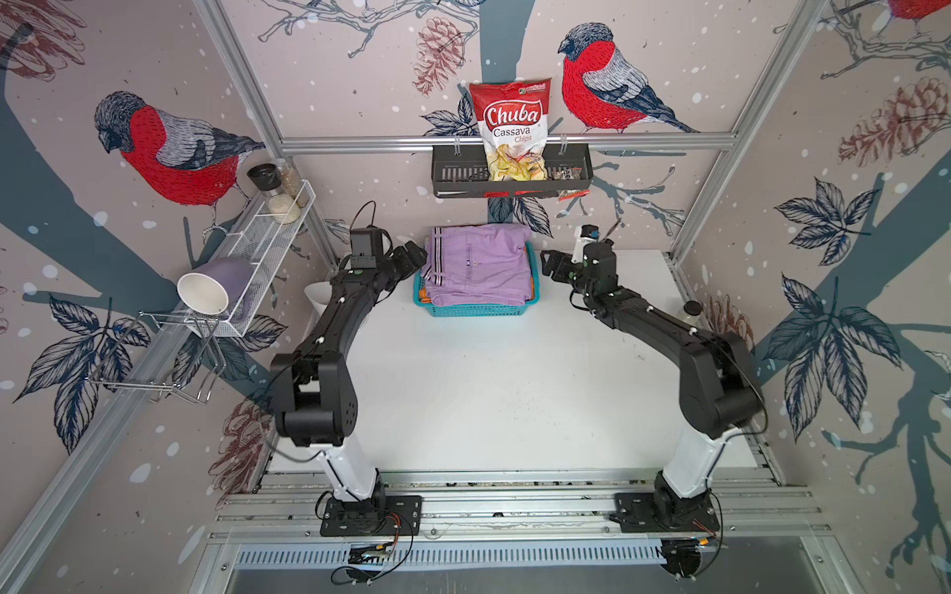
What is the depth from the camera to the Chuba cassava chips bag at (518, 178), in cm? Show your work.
Actual size ≈ 13.9 cm
Edge pixels: (490, 179), (546, 178)
Apparent size = sqrt((546 - 490)^2 + (179 - 178)^2) = 56 px
Focal length ≈ 360 px
Distance = focal length * actual size / apparent size = 360 * 13.9 / 56 = 89.4 cm
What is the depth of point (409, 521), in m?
0.736
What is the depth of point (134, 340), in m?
0.597
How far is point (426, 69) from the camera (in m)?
0.848
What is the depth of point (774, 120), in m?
0.879
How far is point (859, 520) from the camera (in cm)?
67.6
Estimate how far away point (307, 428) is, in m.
0.489
